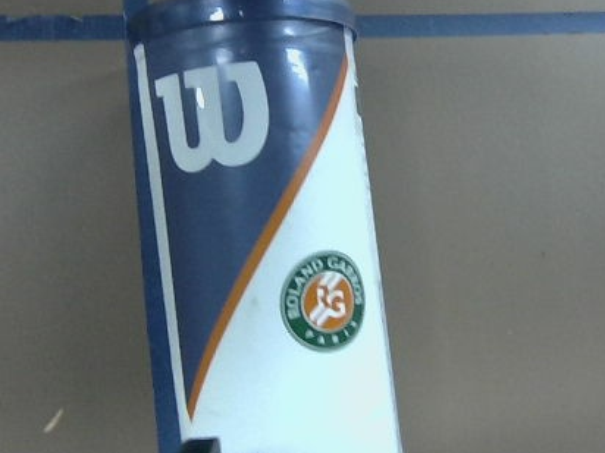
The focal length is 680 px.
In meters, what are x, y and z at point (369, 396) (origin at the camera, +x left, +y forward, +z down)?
(-0.021, 0.219, 0.055)

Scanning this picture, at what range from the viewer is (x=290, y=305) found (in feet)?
0.673

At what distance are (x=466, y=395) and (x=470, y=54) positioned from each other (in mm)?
150

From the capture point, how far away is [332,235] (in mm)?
209

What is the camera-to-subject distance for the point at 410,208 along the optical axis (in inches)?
11.50

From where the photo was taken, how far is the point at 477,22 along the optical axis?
0.298 meters

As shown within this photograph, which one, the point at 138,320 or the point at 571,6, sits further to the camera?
the point at 571,6

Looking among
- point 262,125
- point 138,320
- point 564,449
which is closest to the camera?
point 262,125

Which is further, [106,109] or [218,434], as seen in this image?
[106,109]

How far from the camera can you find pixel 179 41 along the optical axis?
8.10 inches

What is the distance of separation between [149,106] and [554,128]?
0.183 meters

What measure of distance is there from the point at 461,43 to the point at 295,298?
0.510 feet

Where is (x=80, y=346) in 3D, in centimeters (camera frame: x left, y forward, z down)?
(8.5, 27.4, 4.6)

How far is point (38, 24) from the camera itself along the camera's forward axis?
27.5cm

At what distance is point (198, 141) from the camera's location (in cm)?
20.7

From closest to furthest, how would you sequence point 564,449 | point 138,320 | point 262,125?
1. point 262,125
2. point 138,320
3. point 564,449

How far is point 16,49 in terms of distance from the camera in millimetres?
274

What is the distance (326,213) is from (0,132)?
142 millimetres

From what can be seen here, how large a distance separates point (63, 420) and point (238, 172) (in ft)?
0.440

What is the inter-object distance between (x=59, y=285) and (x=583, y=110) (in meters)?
0.237

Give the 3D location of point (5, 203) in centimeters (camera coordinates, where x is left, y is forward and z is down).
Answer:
(11.3, 27.3, -0.9)

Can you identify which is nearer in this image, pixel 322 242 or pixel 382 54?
pixel 322 242

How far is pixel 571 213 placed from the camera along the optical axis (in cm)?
30.2
